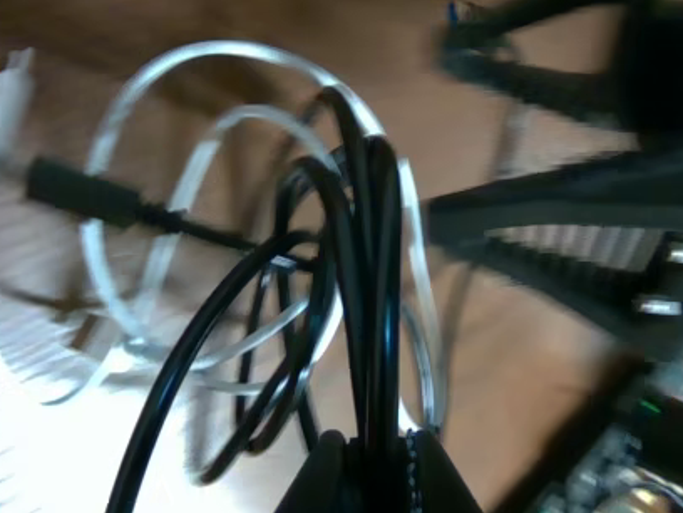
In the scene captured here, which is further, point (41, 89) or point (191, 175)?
point (191, 175)

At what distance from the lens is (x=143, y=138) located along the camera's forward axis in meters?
0.181

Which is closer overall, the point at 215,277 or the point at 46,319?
the point at 46,319

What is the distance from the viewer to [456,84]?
260mm

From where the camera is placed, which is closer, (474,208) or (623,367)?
(474,208)

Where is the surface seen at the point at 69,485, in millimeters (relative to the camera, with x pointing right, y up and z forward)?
(-92, -78, 189)

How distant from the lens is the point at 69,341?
180 millimetres

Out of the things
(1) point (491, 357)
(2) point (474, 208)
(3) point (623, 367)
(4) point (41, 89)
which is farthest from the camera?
(3) point (623, 367)

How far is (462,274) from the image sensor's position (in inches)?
11.51

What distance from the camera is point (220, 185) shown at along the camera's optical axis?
0.200 m

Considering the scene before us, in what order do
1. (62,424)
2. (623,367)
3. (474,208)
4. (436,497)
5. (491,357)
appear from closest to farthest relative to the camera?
(436,497) < (474,208) < (62,424) < (491,357) < (623,367)

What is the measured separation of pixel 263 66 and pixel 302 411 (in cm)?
14.3

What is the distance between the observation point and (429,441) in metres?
0.086

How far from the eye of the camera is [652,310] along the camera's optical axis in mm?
131

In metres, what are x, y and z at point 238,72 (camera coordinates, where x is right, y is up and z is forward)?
(-0.036, 0.064, 0.195)

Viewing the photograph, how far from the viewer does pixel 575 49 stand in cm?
31.2

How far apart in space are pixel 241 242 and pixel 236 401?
66 millimetres

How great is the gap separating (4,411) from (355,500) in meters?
0.142

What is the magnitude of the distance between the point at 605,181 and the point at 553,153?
22.4cm

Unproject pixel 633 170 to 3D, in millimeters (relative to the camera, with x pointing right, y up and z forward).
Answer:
(61, 18, 110)

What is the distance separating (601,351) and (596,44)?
23.1 centimetres

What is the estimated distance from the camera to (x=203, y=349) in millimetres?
209

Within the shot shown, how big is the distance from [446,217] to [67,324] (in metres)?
0.125
